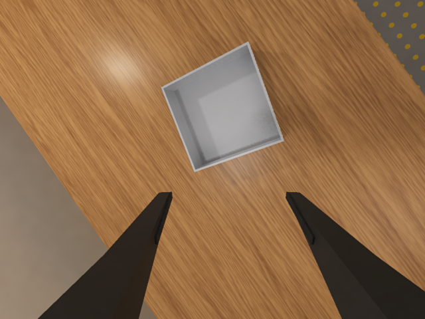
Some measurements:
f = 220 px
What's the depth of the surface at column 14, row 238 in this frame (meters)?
0.464m.
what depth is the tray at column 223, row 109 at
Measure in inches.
13.2in.
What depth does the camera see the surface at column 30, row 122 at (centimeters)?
45.9cm.
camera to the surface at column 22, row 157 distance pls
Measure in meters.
0.572m.
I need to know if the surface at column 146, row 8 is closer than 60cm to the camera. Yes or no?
Yes.
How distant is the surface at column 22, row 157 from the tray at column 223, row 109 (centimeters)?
57.1cm.
